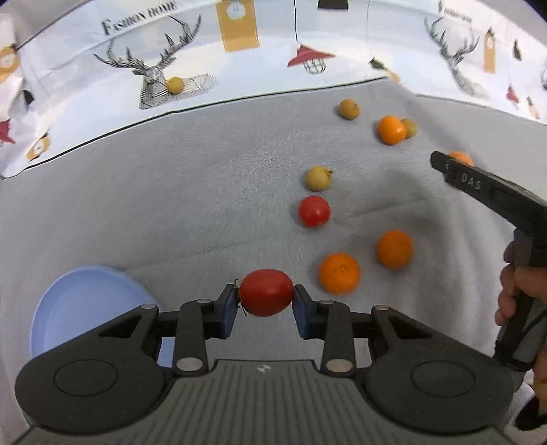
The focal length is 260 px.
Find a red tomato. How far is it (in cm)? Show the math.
Position in the image: (266, 291)
Opposite edges: (266, 268), (266, 316)
Span in the image = 316 - 268 = 48 px
Physical span ≈ 2.6 cm
Depth = focal length · physical span / span in the image = 260 · 2.6 / 48 = 14.1 cm
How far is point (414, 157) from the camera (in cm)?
27.8
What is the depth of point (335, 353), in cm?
6.6
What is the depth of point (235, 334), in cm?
21.1
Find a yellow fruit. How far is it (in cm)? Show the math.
Position in the image: (320, 176)
Opposite edges: (306, 176), (331, 180)
Span in the image = √((331 - 306)² + (180 - 176)²) = 25 px
Physical span ≈ 2.5 cm
Depth = focal length · physical span / span in the image = 260 · 2.5 / 25 = 26.0 cm
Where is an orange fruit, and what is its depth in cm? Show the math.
Position in the image: (338, 271)
Opposite edges: (339, 253), (339, 294)
Span in the image = 294 - 253 = 41 px
Physical span ≈ 3.6 cm
Depth = focal length · physical span / span in the image = 260 · 3.6 / 41 = 22.8 cm
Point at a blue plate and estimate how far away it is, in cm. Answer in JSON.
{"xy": [88, 295], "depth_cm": 20.8}
